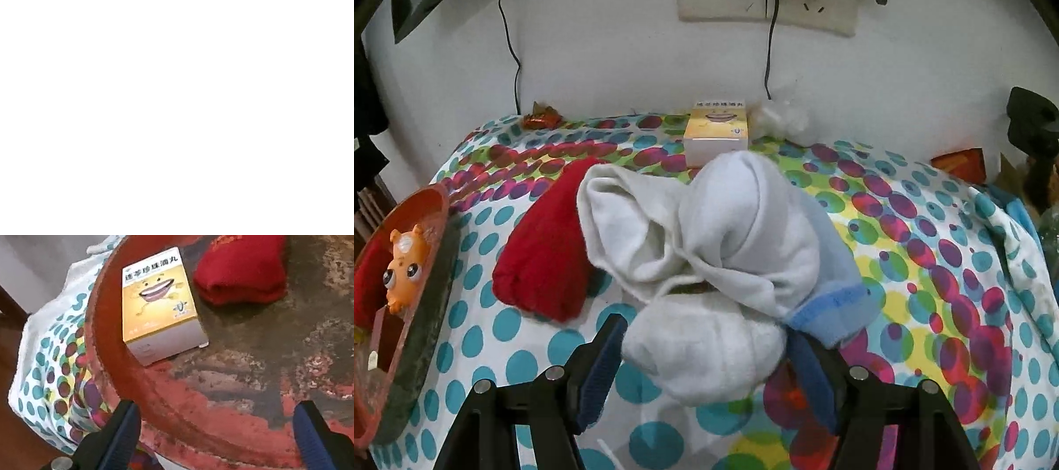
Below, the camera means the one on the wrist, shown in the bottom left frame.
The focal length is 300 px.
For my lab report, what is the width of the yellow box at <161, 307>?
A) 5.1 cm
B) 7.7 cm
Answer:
A
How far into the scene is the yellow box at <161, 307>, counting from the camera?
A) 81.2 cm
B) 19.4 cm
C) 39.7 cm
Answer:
B
